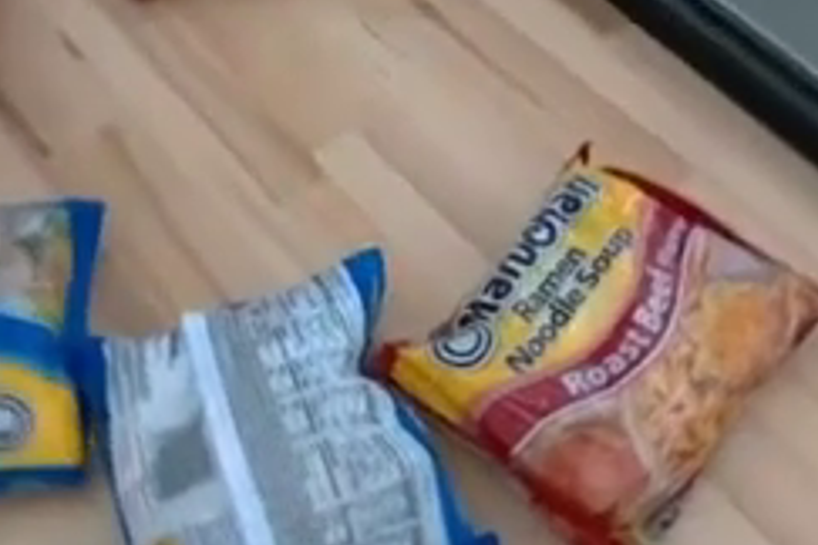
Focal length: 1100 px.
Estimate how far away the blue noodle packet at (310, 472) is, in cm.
34.8
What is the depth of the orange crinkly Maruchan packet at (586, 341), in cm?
36.7
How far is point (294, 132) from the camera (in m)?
0.459
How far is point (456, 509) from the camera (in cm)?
33.7
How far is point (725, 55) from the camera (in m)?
0.450
